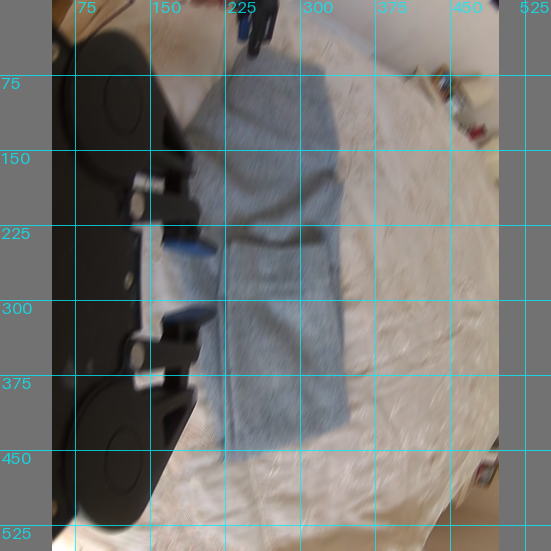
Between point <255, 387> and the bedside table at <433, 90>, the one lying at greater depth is the bedside table at <433, 90>.
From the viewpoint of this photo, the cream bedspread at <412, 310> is 0.42 m away.
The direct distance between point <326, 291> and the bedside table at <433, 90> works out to 1.68 m.
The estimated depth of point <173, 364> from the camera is 0.07 m.
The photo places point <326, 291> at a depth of 0.32 m.
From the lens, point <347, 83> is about 0.41 m away.
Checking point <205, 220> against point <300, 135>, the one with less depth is point <205, 220>.
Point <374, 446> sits 0.36 m from the camera.
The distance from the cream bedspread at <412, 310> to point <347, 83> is 0.49 m.
